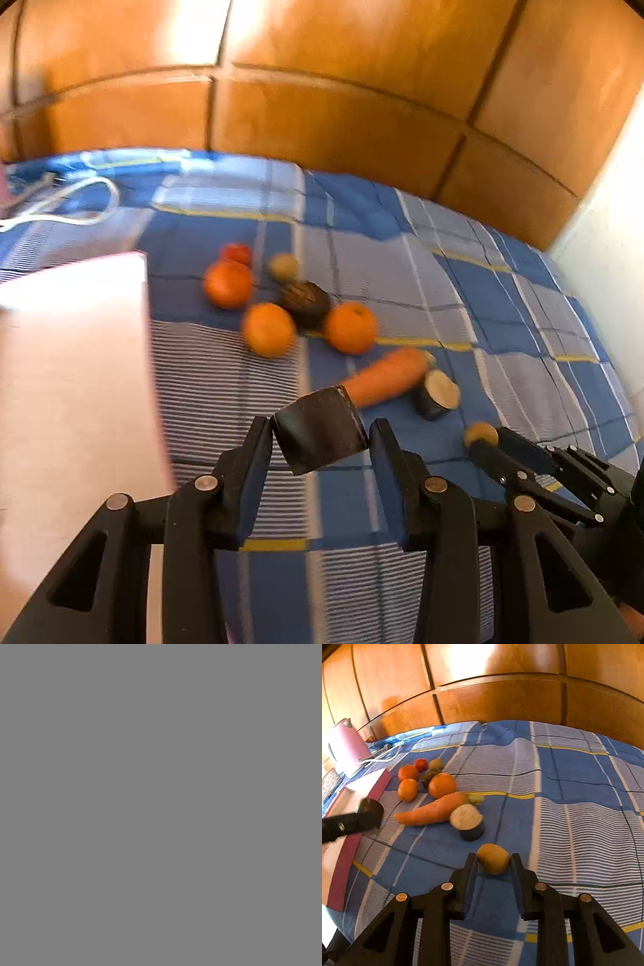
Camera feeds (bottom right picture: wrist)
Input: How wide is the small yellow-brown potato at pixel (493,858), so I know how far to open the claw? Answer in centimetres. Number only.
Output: 2.9
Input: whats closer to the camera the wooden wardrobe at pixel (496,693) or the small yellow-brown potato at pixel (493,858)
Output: small yellow-brown potato
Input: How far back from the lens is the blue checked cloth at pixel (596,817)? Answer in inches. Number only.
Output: 6.1
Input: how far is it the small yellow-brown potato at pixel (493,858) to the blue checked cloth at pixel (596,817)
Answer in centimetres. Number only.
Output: 13.4
